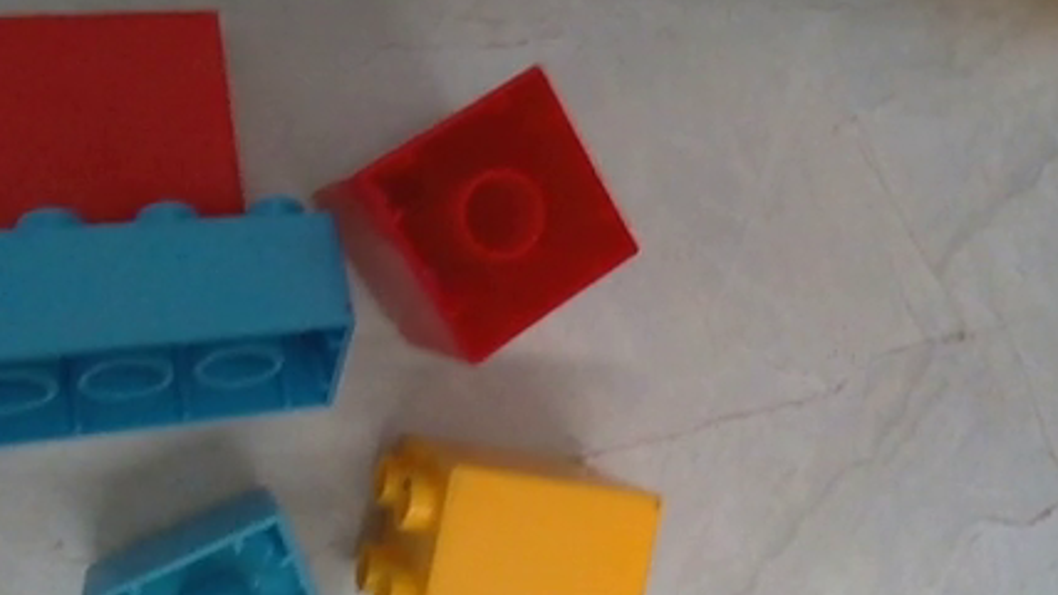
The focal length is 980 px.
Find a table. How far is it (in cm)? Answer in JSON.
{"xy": [1029, 378], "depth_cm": 23.5}
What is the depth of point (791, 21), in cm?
20.3
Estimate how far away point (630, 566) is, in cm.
16.4
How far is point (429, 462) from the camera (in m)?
0.16
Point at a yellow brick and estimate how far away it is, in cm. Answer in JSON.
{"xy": [521, 556], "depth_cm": 15.7}
